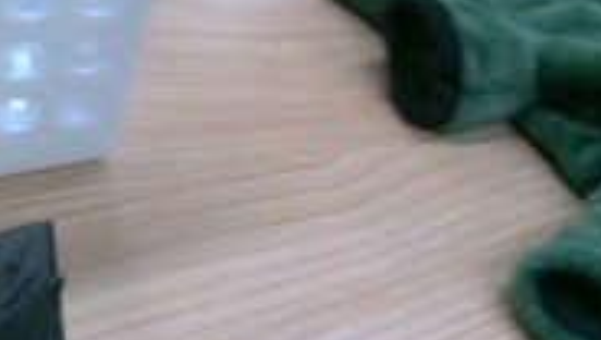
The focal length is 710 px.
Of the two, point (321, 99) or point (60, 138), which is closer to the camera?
point (60, 138)

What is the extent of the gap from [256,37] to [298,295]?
0.401 ft

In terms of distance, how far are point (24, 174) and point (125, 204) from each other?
0.087 feet

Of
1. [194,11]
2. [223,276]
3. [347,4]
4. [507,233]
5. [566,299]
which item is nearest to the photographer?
[223,276]

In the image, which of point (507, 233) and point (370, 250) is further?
point (507, 233)

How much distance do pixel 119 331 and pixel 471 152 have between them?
15.6 cm

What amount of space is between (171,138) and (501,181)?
0.389 ft

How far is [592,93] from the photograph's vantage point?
0.894ft

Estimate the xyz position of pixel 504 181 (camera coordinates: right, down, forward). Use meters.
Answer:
(0.072, 0.005, 0.256)

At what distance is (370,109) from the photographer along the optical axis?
26.1cm

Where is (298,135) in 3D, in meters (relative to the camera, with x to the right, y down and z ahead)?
(-0.001, -0.011, 0.233)

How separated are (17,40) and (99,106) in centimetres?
3.2

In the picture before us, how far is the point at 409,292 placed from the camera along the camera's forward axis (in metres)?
0.196

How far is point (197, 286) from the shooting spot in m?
0.172

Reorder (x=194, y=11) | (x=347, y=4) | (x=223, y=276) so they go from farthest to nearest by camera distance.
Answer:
(x=347, y=4)
(x=194, y=11)
(x=223, y=276)

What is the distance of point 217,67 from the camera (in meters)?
0.246

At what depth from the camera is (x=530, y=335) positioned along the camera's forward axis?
20.0cm

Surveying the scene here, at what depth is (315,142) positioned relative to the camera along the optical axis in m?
0.234

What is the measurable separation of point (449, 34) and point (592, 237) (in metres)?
0.088

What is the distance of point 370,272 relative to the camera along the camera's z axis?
19.7cm

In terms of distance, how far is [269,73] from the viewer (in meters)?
0.255

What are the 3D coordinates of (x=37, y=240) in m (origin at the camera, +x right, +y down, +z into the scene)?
(-0.033, 0.009, 0.088)

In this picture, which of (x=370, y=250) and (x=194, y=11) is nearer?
(x=370, y=250)
